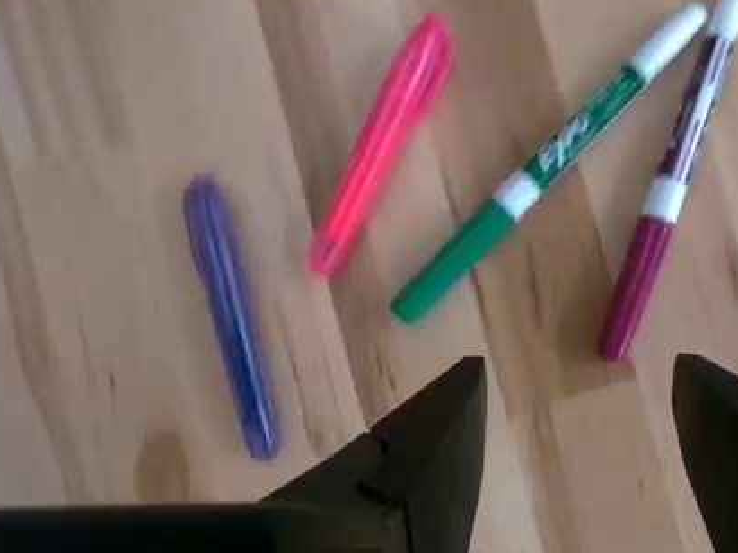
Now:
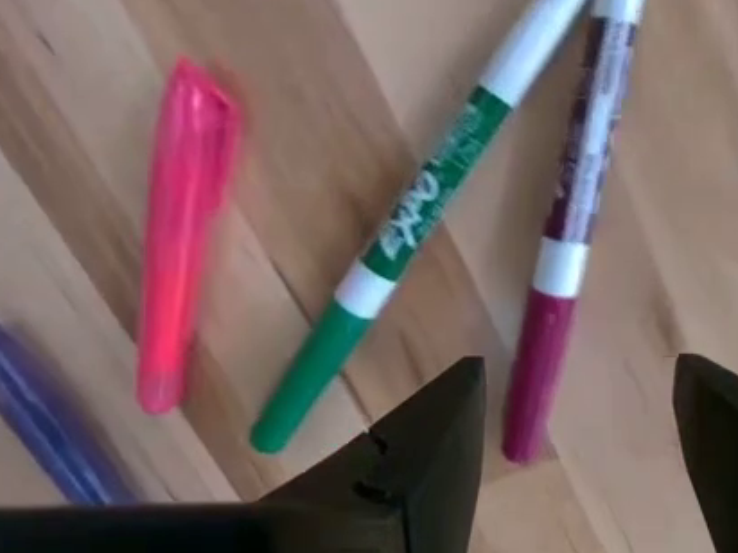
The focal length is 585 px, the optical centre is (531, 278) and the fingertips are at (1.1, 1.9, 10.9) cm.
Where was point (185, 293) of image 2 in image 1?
[375, 179]
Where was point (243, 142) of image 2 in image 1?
[445, 82]
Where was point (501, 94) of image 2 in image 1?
[642, 71]
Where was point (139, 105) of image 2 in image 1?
[380, 50]
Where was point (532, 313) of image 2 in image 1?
[638, 235]
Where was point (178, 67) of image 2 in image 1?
[425, 18]
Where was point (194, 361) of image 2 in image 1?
[359, 241]
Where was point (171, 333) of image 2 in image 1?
[355, 208]
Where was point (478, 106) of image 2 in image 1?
[626, 75]
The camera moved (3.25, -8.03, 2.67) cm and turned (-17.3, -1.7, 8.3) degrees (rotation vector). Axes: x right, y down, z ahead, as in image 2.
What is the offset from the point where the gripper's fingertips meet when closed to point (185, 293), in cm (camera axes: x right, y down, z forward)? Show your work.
In image 1: (375, 179)
Lens distortion: small
Corrected for the turn = (375, 179) rotated by (17.3, 1.7, -8.3) degrees = (352, 9)
Disparity in y = 9 − 293 = -284 px
Pixels from centre = 9 − 278 = -269 px
Depth = (focal length × move down − pixels from centre × move ahead) ÷ disparity = (585 × (-8.03) − (-269) × 2.67) ÷ (-284) = (-4697.55 − (-718.23)) ÷ (-284) = -3979.32 ÷ (-284) = 14.0 cm
Right of the camera = (x − centre x) × depth ÷ focal length = (185 − 531) × 14.0 ÷ 585 = -8.3 cm
Down from the camera = (y − centre y) × depth ÷ focal length = (293 − 278) × 14.0 ÷ 585 = 0.4 cm
From the fingertips = (right, down, depth) − fingertips = (-8.3, 0.4, 14.0) − (1.1, 1.9, 10.9) = (-9.4, -1.5, 3.1) cm
Between the fingers? no
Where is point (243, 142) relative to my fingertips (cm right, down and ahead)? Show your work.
In image 1: (445, 82)
Lens distortion: small
Corrected for the turn = (445, 82) rotated by (17.3, 1.7, -8.3) degrees = (404, -125)
Disparity in y = -125 − 142 = -267 px
Pixels from centre = -125 − 278 = -403 px
Depth = (focal length × move down − pixels from centre × move ahead) ÷ disparity = (585 × (-8.03) − (-403) × 2.67) ÷ (-267) = (-4697.55 − (-1076.01)) ÷ (-267) = -3621.54 ÷ (-267) = 13.6 cm
Right of the camera = (x − centre x) × depth ÷ focal length = (243 − 531) × 13.6 ÷ 585 = -6.7 cm
Down from the camera = (y − centre y) × depth ÷ focal length = (142 − 278) × 13.6 ÷ 585 = -3.2 cm
From the fingertips = (right, down, depth) − fingertips = (-6.7, -3.2, 13.6) − (1.1, 1.9, 10.9) = (-7.8, -5.1, 2.7) cm
Between the fingers? no
